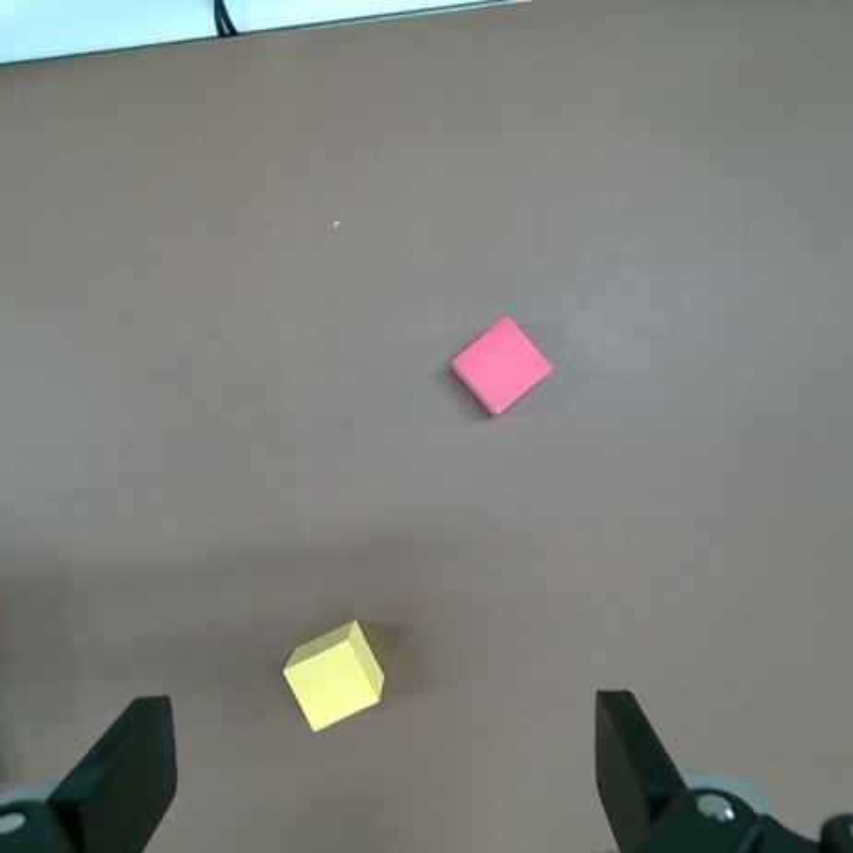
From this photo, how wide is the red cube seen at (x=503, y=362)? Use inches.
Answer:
About 2.5 inches.
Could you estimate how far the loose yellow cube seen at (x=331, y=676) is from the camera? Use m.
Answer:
Roughly 0.600 meters.
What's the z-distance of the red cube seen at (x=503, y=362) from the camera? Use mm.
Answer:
590 millimeters from the camera.
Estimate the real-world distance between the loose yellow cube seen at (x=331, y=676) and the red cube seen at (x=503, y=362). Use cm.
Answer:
About 29.9 centimeters apart.
